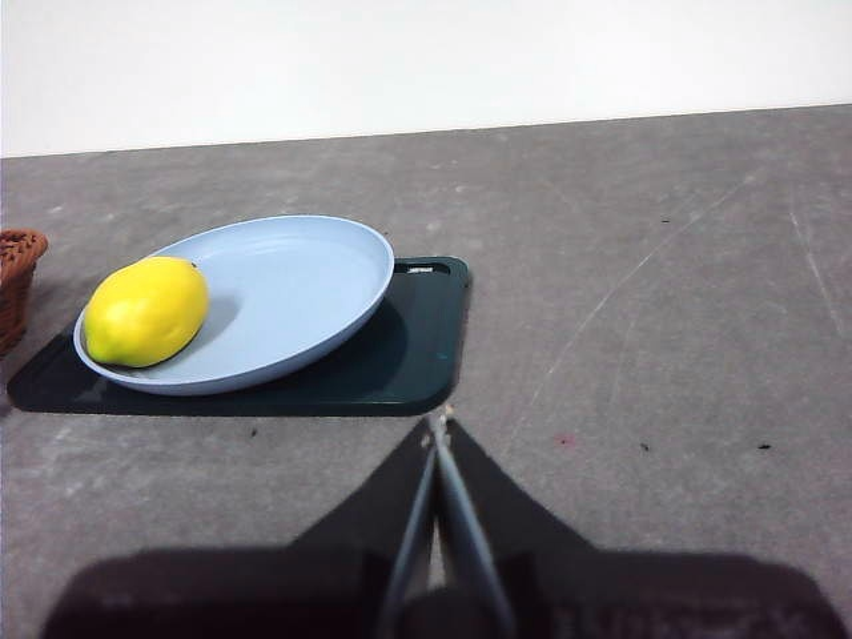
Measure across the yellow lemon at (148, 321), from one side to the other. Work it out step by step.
Real size: about 5.9 cm
Edges: (123, 267), (166, 359)
Apparent size = sqrt((166 - 123)^2 + (359 - 267)^2) = 102 px
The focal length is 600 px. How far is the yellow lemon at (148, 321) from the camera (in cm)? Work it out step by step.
Depth = focal length * real size / apparent size = 600 * 5.9 / 102 = 34.7 cm
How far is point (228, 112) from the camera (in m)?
0.762
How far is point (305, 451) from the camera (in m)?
0.300
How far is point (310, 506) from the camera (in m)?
0.271
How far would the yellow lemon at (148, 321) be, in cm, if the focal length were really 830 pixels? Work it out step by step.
Depth = focal length * real size / apparent size = 830 * 5.9 / 102 = 48.0 cm
